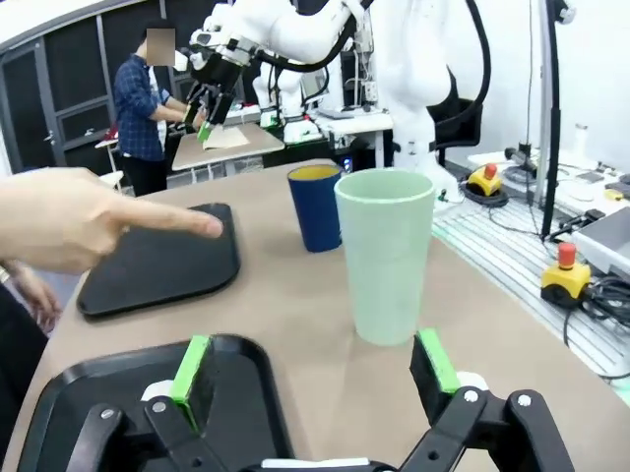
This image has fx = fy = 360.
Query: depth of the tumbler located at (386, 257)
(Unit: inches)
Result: 11.5
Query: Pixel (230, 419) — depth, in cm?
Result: 28.0
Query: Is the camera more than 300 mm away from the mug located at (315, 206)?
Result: Yes.
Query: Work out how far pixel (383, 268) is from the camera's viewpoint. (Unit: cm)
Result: 29.9
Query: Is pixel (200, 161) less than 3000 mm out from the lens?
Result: Yes.
